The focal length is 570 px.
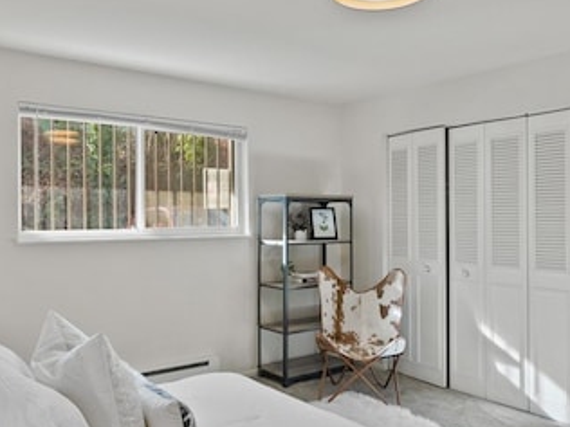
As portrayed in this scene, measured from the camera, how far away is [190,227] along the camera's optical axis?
4.63 m

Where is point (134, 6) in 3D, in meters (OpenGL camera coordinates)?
(-0.79, 1.08, -2.89)

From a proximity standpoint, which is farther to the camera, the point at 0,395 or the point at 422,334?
the point at 422,334

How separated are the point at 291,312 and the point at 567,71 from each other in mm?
2876

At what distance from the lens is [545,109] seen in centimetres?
411

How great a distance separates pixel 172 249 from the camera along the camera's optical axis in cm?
441

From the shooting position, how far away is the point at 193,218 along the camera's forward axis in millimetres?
4676

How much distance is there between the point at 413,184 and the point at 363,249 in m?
0.86

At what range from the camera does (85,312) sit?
391 cm

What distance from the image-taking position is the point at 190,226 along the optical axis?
15.2 ft

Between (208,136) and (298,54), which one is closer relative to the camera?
(298,54)

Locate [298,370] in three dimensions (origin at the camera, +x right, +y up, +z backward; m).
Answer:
(0.10, -1.34, -4.94)

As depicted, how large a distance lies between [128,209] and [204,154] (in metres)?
0.85

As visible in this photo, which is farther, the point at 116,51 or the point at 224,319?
the point at 224,319

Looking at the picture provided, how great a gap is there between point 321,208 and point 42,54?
2707mm

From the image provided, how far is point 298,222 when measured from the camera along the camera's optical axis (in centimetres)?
513

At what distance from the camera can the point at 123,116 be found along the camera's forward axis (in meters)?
4.12

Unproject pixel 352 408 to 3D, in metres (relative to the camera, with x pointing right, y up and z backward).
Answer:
(0.47, -1.38, -4.15)

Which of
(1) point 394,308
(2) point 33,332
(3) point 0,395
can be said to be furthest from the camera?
(1) point 394,308

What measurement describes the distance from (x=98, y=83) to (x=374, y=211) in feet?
8.87

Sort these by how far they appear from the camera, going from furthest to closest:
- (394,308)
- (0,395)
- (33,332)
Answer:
(394,308) → (33,332) → (0,395)

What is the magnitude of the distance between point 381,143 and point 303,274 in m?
1.39

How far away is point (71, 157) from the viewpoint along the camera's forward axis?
12.9 ft
